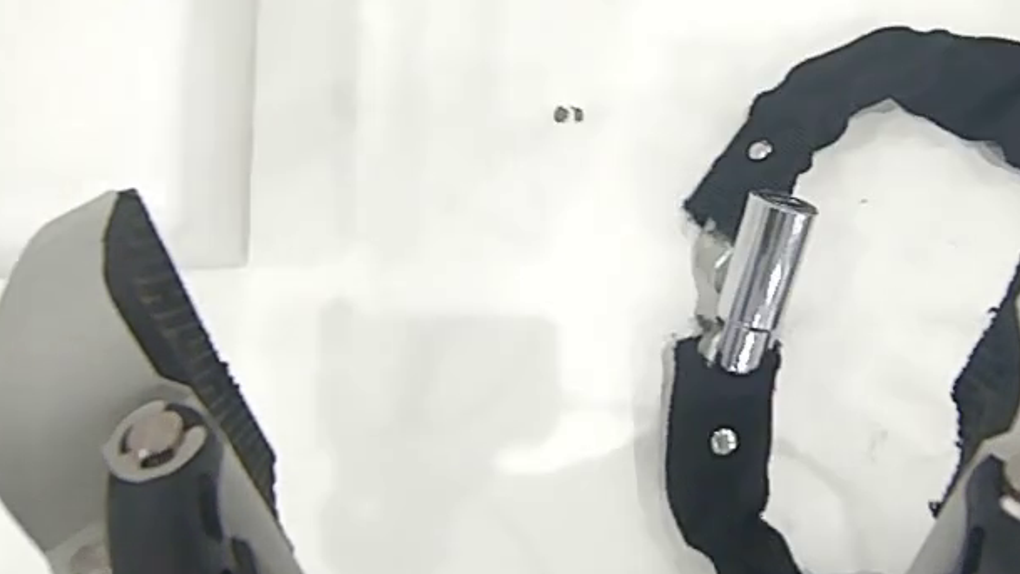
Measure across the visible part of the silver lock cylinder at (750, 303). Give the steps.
Physical size ≈ 4.9 cm
Endpoints: (729, 370), (785, 195)
Apparent size = sqrt((785 - 729)^2 + (370 - 195)^2) = 184 px
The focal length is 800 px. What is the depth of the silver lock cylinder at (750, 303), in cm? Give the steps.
Depth = focal length * physical size / apparent size = 800 * 4.9 / 184 = 21.3 cm
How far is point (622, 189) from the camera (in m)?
0.250
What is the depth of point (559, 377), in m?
0.238
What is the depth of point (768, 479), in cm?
23.6
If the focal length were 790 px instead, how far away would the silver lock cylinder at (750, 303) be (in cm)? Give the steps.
Depth = focal length * physical size / apparent size = 790 * 4.9 / 184 = 21.0 cm
